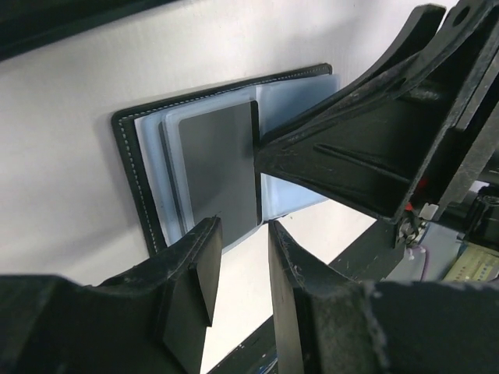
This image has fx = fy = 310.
(1) The distance from the gripper fingertips to the grey rectangle near (215, 138) is what?
Solution: 4.9 cm
(2) tool tip to the card holder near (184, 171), distance please
Solution: 4.1 cm
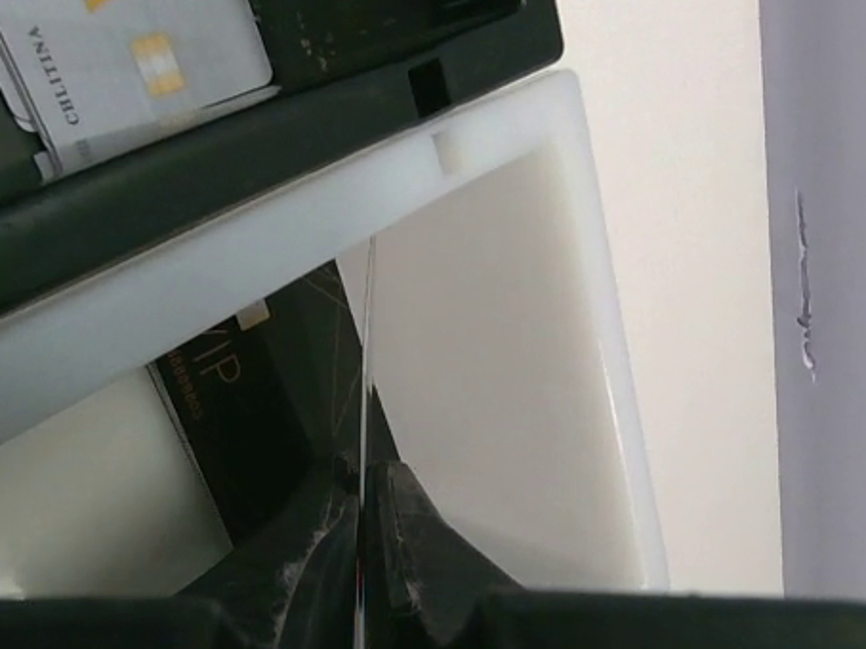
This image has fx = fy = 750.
(3) The distance from the gripper fingertips to the thin pale credit card is what?
Solution: 10.0 cm
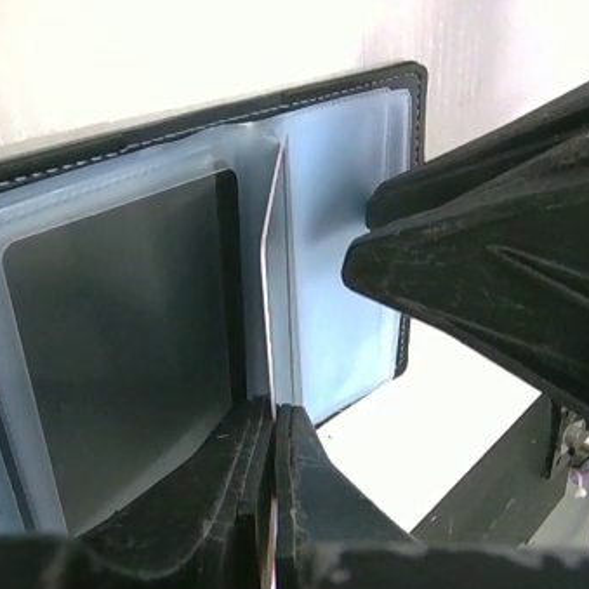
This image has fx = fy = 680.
(4) The distance from the gripper fingertips to the small black bifold card holder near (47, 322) is what?
Solution: 5.2 cm
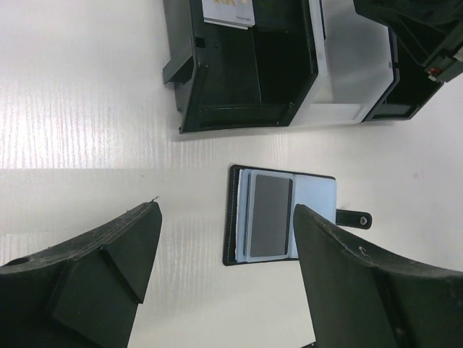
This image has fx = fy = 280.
(5) The distance from the gripper fingertips to the grey rectangle near (273, 191) is what?
Solution: 16.8 cm
